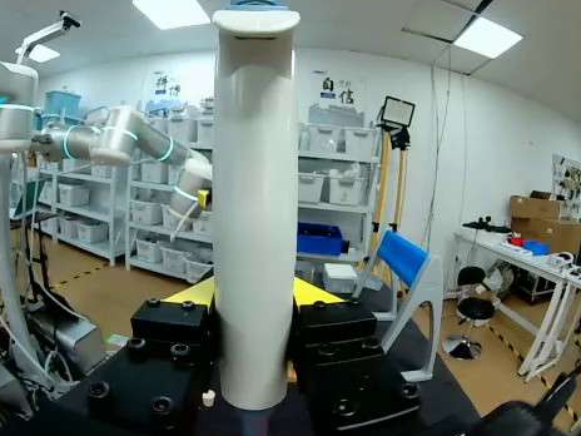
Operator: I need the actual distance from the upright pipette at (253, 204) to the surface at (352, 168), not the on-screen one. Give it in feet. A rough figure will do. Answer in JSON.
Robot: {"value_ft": 7}
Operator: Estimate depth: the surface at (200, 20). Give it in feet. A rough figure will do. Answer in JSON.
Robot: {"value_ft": 6}
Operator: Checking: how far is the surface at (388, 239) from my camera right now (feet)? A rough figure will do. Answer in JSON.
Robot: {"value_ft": 2}
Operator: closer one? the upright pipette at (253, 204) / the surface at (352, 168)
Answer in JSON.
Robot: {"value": "upright pipette at (253, 204)"}
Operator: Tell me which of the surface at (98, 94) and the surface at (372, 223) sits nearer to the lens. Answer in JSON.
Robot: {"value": "surface at (372, 223)"}
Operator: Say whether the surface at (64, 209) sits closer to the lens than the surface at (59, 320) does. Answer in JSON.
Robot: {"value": false}
